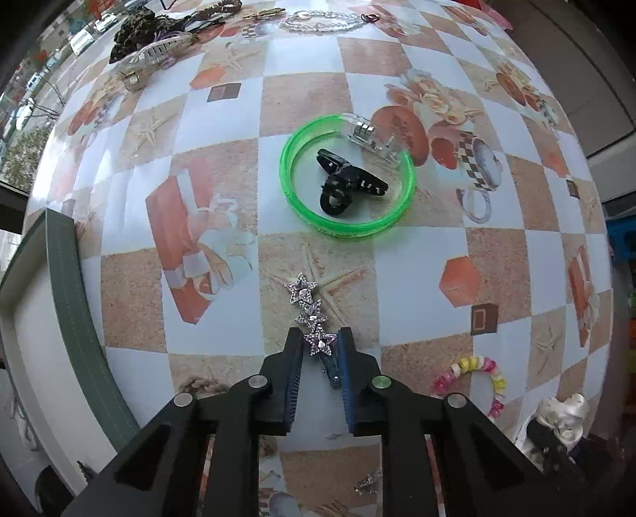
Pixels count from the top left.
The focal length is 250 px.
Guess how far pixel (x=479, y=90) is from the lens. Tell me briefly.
Around 149 millimetres.
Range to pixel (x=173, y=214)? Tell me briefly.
Maybe 130 millimetres.
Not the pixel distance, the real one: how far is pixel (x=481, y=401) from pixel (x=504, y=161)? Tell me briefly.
Looks like 184 millimetres.
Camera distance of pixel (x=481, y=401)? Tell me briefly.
Somewhere near 127 millimetres.
